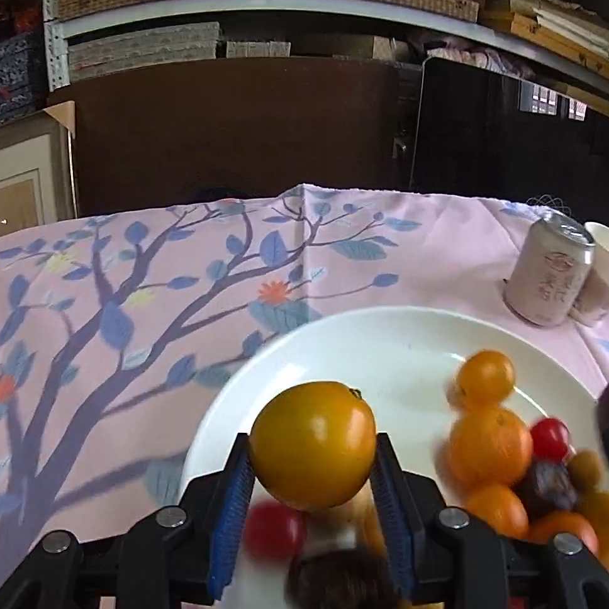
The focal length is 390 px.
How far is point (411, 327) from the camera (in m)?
0.25
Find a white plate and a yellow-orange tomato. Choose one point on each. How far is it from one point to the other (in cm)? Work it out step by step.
White plate: at (380, 345), depth ~ 24.4 cm
Yellow-orange tomato: at (312, 443), depth ~ 9.6 cm
Gap across the image ~ 5.1 cm
Depth gap = 24.4 - 9.6 = 14.8 cm
Total distance = sqrt(gap across the image**2 + depth gap**2) = sqrt(5.1**2 + 14.8**2) = 15.7 cm
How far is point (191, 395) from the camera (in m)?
0.23
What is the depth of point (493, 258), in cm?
37.2
